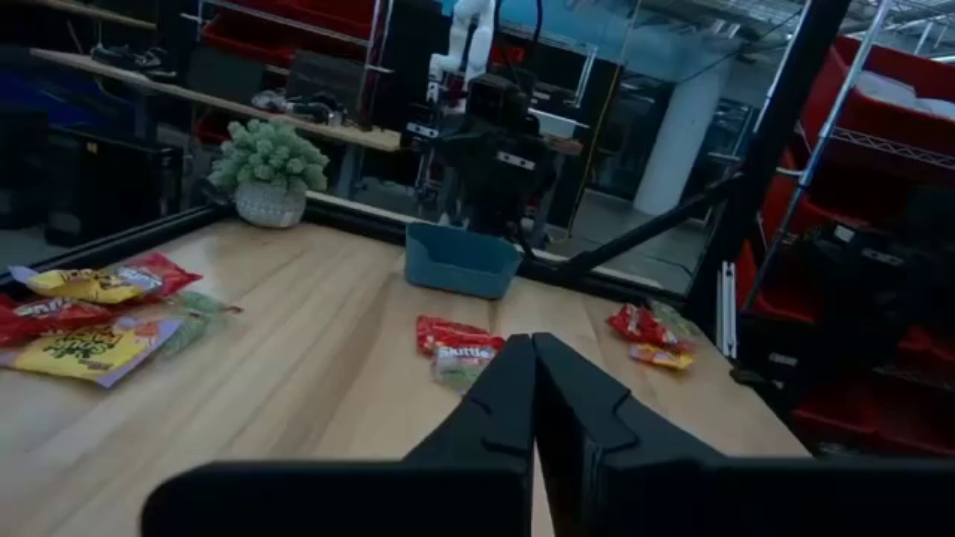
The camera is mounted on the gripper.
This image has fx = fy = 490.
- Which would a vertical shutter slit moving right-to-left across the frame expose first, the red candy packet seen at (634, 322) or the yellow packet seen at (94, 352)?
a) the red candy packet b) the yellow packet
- a
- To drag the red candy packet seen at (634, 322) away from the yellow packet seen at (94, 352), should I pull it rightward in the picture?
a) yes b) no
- a
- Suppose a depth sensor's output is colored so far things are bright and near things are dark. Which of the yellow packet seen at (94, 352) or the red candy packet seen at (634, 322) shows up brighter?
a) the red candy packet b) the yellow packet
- a
